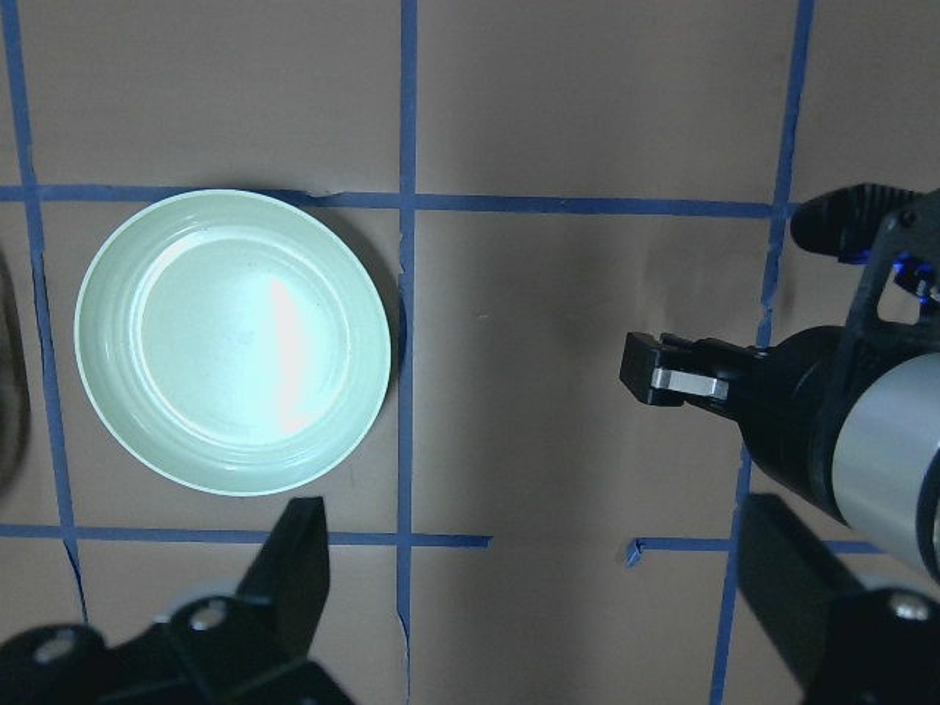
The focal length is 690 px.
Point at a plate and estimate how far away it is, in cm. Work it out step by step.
Location: (162, 338)
Opposite edges: (75, 342), (389, 342)
Apparent size = 389 − 75 = 314 px
Real size ≈ 19.4 cm
Depth = focal length × real size / apparent size = 690 × 19.4 / 314 = 42.6 cm
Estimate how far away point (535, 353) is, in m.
0.455
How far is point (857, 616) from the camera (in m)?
0.105
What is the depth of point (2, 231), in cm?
43.2
